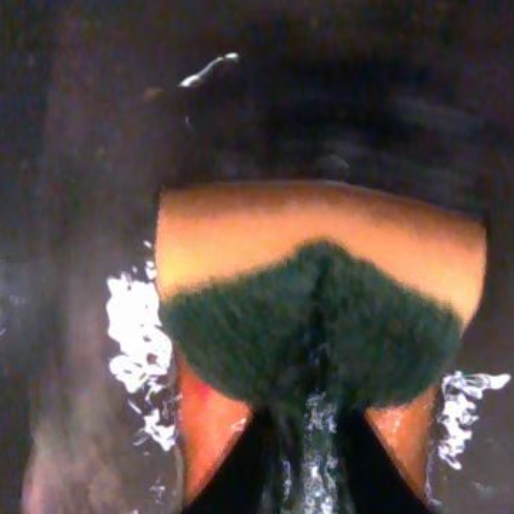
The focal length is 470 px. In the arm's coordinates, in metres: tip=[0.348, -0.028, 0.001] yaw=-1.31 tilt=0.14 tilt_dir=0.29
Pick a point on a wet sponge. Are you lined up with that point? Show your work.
Wet sponge: pixel (319, 321)
Spot straight below the gripper: (304, 387)
Offset right in the image ≈ 0.002 m
Offset up in the image ≈ 0.028 m
Image right, in the arm's axes = (cos(yaw), sin(yaw)) = (cos(-1.31), sin(-1.31)) = (0.258, -0.966)
Image up, in the arm's axes = (-sin(yaw), cos(yaw)) = (0.966, 0.258)
Move = offset right * image right + offset up * image up = 0.002 * (0.258, -0.966) + 0.028 * (0.966, 0.258) = (0.028, 0.005) m
New position = tip + move = (0.348, -0.028) + (0.028, 0.005) = (0.376, -0.023) m
Distance to move = sqrt(0.028^2 + 0.005^2) = 0.028 m
Lined up (within 0.02 m)? 0.028 >= 0.02, so no
